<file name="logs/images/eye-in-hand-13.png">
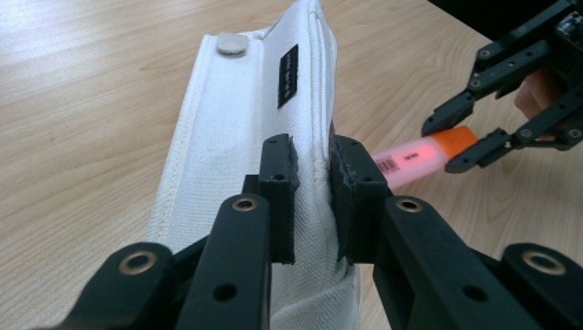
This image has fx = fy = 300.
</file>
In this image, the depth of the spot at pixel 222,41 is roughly 254 millimeters.
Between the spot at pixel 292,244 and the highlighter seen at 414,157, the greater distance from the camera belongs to the highlighter seen at 414,157.
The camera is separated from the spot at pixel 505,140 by 183 millimeters.
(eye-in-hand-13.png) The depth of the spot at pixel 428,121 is 206 millimeters.
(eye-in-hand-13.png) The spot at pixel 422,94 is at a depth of 330 millimeters.
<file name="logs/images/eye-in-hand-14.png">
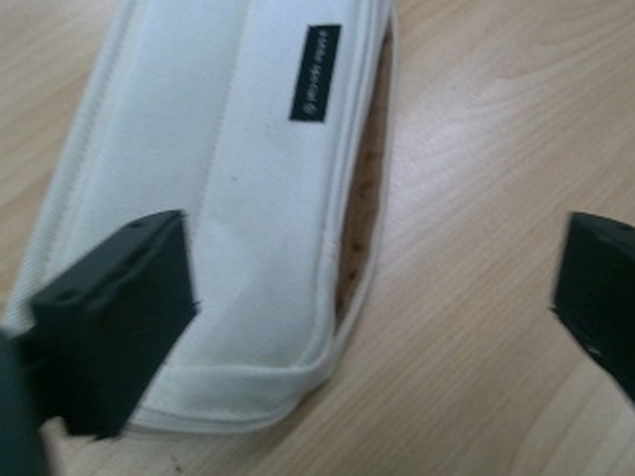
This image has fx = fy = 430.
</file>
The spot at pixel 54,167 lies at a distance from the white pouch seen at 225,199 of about 76 millimeters.
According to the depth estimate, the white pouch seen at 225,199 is 184 millimeters from the camera.
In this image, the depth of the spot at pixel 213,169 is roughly 188 millimeters.
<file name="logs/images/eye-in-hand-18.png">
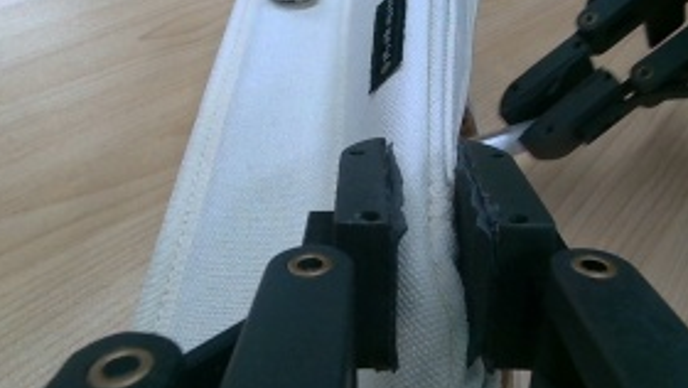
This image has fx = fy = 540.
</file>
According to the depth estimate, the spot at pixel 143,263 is 188 millimeters from the camera.
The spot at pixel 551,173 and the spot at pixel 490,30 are 104 millimeters apart.
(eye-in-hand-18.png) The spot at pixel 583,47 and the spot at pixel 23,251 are 208 millimeters apart.
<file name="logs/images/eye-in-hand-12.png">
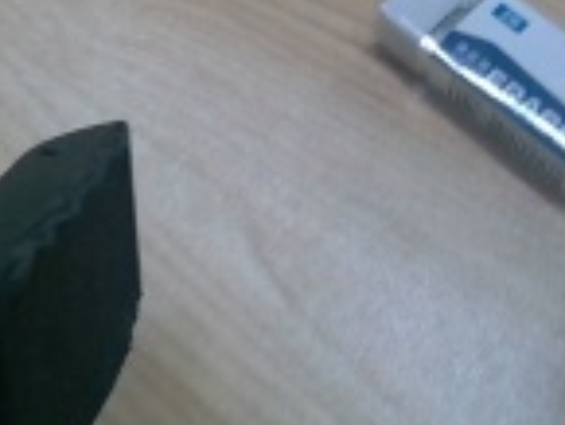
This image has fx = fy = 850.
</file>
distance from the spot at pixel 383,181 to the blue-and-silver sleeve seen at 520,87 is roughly 26 millimeters
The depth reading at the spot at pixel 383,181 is 133 millimeters.
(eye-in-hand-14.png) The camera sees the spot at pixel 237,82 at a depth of 201 millimeters.
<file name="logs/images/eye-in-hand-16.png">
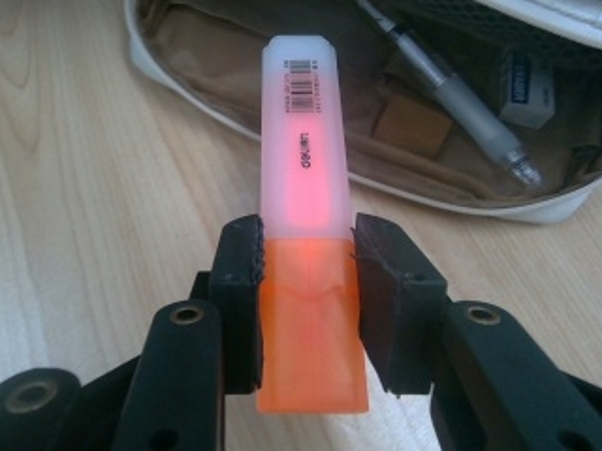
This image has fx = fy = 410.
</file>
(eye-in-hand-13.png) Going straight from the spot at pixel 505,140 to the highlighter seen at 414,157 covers 54 millimeters.
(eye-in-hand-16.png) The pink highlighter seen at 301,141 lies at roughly 106 millimeters from the camera.
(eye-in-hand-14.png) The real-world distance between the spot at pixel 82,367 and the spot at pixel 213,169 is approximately 132 millimeters.
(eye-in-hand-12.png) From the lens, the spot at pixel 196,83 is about 142 millimeters away.
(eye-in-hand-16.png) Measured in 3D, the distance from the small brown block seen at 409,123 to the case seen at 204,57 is 101 millimeters.
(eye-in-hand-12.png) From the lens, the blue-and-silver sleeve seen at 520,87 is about 125 millimeters away.
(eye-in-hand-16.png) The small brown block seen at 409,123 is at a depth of 172 millimeters.
